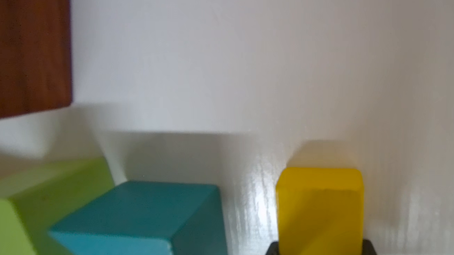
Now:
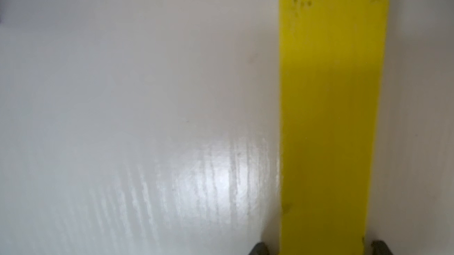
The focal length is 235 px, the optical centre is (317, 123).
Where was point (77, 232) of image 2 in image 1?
out of view
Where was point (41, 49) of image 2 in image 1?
out of view
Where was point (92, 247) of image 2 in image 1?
out of view
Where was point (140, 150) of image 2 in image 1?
out of view
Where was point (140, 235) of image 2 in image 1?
out of view
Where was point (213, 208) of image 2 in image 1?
out of view
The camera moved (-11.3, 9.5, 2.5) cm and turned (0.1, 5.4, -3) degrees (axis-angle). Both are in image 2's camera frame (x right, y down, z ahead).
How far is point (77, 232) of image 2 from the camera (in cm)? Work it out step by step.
In image 1: out of view, so can't triangulate
Depth by eye: about 9.3 cm
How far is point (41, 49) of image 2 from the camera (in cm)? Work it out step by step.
In image 1: out of view, so can't triangulate
Depth by eye: about 7.5 cm
